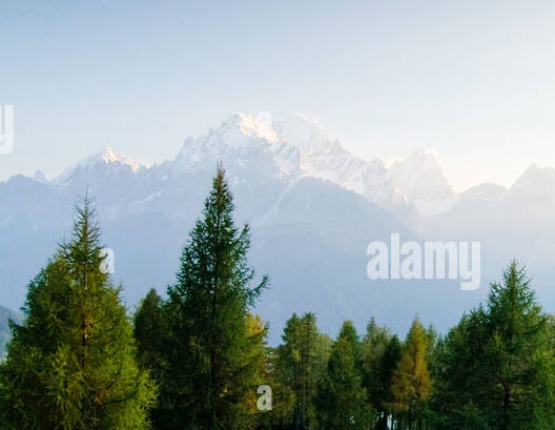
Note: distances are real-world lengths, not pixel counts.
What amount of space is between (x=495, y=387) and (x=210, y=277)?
15.7 m

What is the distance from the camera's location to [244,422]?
29.0 metres

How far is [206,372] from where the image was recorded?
2963 cm

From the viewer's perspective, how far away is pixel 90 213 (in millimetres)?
27377

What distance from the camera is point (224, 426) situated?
28716mm

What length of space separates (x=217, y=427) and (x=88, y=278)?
915cm

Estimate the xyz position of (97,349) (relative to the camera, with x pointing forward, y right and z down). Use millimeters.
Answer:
(24610, -6622, 5337)

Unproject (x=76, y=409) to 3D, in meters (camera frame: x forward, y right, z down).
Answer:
(23.62, -7.20, 7.36)

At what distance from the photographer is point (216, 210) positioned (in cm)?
3215

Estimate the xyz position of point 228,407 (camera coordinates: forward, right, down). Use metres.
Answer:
(29.21, -2.28, 9.40)

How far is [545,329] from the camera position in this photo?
29.7 metres

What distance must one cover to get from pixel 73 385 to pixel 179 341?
24.5 feet

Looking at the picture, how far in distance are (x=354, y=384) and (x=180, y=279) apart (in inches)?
399

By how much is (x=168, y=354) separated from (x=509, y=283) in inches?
722

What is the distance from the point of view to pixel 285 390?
39987 millimetres

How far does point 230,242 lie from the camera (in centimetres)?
3175

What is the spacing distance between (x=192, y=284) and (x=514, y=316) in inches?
661

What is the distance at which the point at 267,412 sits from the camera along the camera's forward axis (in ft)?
104
